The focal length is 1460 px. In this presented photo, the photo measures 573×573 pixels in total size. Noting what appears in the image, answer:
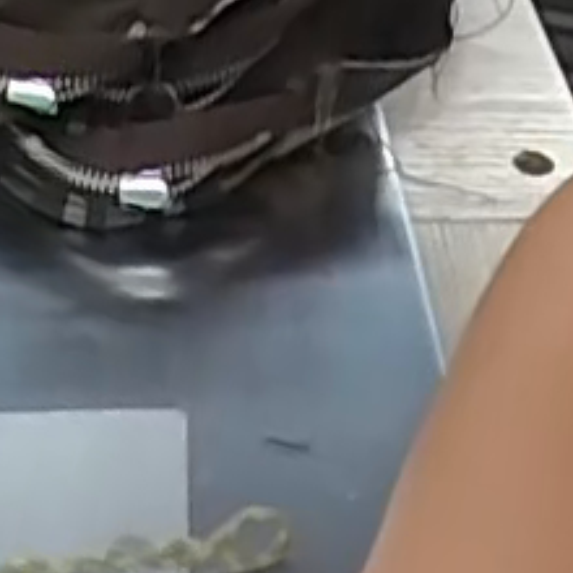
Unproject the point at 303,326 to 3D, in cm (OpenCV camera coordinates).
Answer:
(0.4, 1.0, 37.7)

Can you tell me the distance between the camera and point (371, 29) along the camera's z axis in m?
0.413

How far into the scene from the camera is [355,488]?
333 mm

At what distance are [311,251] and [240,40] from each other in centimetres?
6.5

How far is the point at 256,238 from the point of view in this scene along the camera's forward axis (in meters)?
0.418

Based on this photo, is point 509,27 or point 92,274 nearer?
point 92,274

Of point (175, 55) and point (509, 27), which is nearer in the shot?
point (175, 55)

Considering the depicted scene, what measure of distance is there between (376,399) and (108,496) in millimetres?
69

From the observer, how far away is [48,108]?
1.274ft

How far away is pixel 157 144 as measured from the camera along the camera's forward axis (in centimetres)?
38.8

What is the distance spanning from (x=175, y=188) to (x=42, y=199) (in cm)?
4.0

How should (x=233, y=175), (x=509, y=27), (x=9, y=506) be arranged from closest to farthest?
1. (x=9, y=506)
2. (x=233, y=175)
3. (x=509, y=27)

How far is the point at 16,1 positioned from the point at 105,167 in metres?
0.079

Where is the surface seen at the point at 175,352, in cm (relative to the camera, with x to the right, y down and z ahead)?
(-2.8, 1.7, 37.1)

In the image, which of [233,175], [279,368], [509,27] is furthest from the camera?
[509,27]

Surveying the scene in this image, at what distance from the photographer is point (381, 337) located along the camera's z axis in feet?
1.225

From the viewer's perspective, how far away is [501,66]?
496 millimetres

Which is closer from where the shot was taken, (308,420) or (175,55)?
(308,420)

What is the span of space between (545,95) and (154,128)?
155 mm

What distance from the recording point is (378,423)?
13.72 inches

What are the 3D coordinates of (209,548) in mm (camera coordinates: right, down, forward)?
(-16, 55, 311)

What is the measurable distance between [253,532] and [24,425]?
2.50 inches

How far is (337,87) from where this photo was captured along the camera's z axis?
40.9 cm
